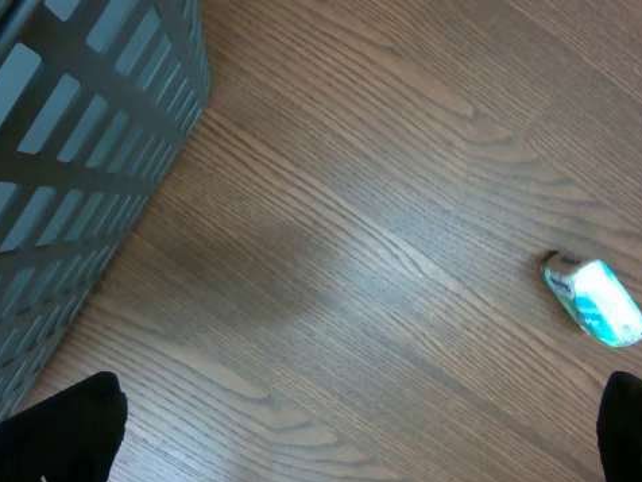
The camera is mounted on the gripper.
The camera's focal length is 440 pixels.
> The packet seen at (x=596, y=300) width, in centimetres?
4.3 centimetres or so.
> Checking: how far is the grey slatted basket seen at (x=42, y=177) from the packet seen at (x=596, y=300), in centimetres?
Straight line: 33.9 centimetres.
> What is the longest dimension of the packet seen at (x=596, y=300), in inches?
Maybe 3.5 inches.
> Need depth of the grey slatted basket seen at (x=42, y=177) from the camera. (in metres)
Close to 0.142 metres.
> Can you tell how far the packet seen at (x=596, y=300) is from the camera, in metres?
Estimated at 0.316 metres.
